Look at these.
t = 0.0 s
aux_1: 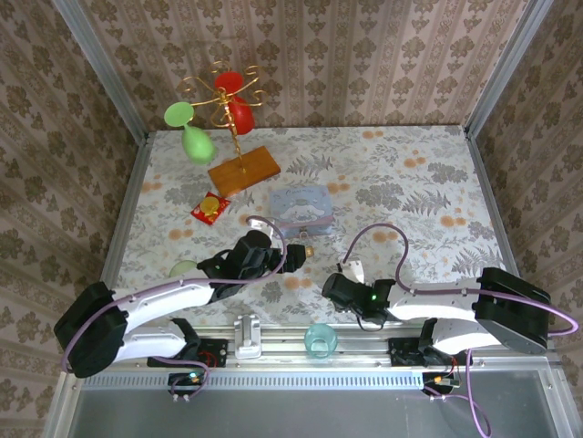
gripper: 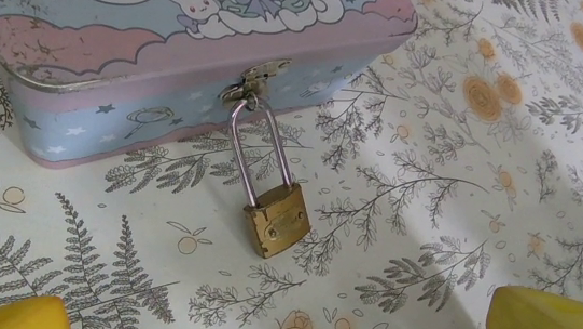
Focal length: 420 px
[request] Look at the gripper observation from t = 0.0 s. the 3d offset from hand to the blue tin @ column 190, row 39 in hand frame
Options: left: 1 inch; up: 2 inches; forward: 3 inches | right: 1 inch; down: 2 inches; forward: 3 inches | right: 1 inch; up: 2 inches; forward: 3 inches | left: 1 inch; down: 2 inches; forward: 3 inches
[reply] left: 1 inch; up: 2 inches; forward: 3 inches
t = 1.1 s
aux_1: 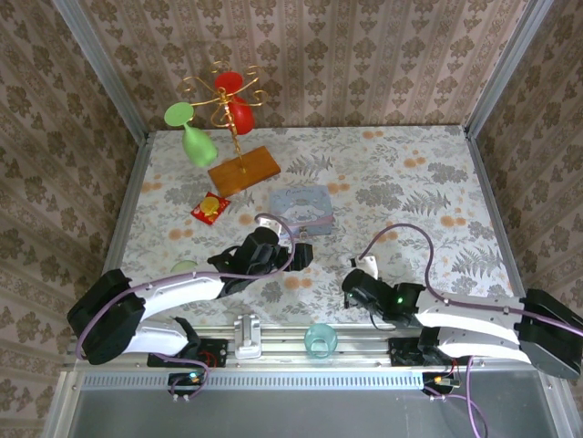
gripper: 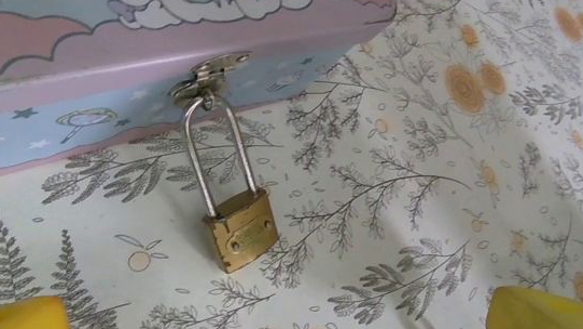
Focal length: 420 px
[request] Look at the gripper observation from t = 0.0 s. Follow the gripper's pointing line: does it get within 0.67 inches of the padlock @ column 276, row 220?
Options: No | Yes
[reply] No
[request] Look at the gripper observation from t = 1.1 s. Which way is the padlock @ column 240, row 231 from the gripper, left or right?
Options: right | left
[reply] left
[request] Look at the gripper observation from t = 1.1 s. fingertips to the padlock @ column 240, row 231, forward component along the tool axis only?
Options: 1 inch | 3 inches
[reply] 3 inches
